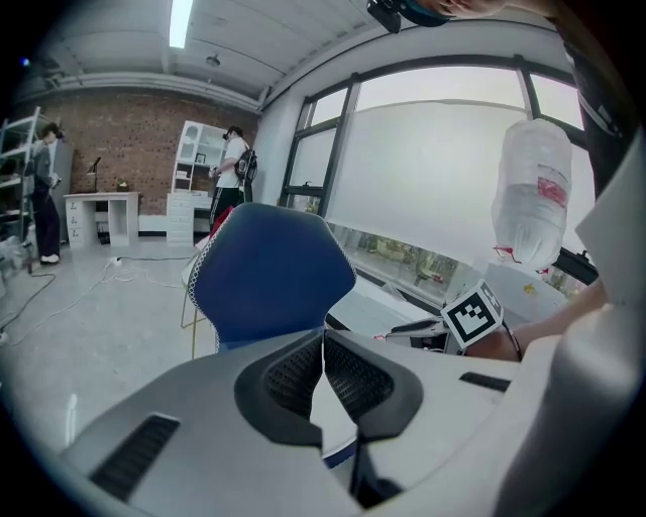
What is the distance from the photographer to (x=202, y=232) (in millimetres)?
2504

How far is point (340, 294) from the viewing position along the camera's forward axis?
1.679ft

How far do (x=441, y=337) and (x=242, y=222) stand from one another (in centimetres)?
45.6

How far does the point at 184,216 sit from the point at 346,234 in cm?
237.0

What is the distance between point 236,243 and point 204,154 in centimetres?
311.9

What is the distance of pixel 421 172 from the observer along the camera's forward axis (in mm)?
1015

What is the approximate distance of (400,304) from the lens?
0.96 metres

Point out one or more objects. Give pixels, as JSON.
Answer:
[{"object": "window", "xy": [434, 192]}]

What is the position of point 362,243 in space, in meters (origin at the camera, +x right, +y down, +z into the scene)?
(0.408, -0.127, 1.532)

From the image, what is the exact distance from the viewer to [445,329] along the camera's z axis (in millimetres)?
183

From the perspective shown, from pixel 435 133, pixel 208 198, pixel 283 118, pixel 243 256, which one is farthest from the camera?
pixel 208 198

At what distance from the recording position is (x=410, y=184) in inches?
43.01

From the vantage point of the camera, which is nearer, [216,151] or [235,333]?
[235,333]

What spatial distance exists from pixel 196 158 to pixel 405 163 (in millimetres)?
3182

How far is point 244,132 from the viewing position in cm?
237.7

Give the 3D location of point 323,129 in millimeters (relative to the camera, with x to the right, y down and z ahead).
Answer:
(7, -1617, 1627)

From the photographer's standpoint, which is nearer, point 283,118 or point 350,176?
point 350,176

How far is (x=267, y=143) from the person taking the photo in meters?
2.08
